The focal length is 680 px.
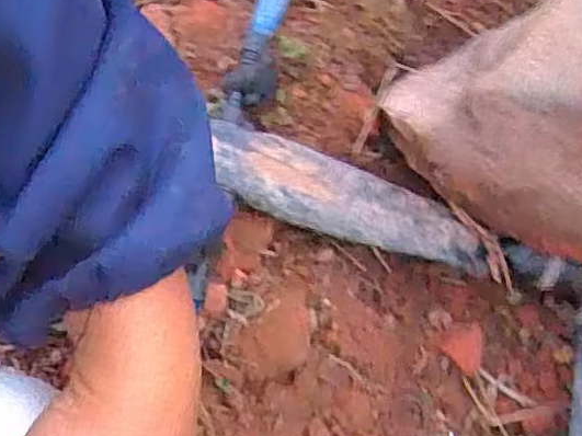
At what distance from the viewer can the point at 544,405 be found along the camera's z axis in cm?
59.5

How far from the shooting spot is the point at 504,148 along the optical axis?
55.2 centimetres

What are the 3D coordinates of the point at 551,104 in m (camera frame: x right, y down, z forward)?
(0.223, -0.097, 0.568)

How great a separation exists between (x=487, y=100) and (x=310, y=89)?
157mm

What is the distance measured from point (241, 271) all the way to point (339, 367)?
0.371 feet

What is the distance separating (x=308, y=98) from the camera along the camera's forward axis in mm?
593

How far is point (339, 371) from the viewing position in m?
0.553

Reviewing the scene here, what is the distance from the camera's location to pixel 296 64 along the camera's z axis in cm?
58.5

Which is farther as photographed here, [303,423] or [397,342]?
[397,342]

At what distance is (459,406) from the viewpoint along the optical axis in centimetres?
59.9

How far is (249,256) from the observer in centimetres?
53.0

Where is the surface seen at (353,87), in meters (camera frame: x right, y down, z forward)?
(0.058, -0.121, 0.623)

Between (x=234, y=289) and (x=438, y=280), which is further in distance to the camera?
(x=438, y=280)

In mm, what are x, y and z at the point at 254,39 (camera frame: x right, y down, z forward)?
(-30, -147, 560)

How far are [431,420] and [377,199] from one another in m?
0.198

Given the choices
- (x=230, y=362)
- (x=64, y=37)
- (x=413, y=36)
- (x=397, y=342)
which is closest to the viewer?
(x=64, y=37)

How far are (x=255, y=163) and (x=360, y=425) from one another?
8.87 inches

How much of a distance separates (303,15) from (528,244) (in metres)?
0.289

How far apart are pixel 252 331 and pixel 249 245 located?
2.56 inches

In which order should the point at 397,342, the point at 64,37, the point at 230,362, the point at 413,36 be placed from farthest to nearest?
the point at 413,36 > the point at 397,342 > the point at 230,362 > the point at 64,37

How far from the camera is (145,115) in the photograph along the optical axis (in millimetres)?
250

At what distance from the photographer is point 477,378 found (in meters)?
0.606
